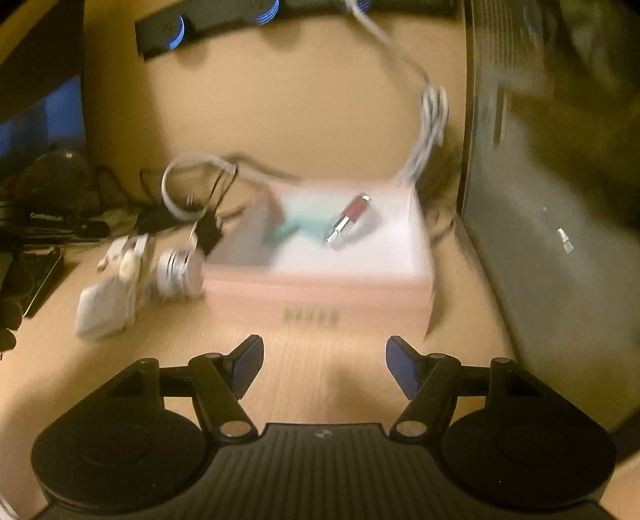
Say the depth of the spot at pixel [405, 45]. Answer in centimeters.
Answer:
31.3cm
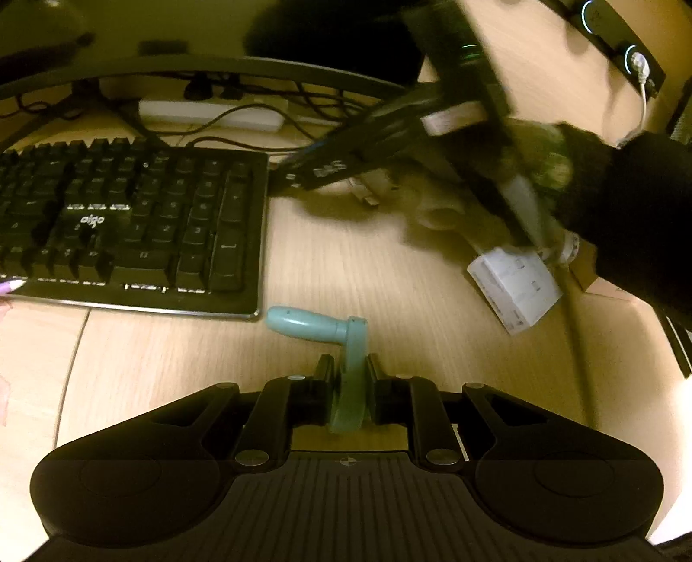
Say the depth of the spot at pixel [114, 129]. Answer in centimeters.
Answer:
27.1cm
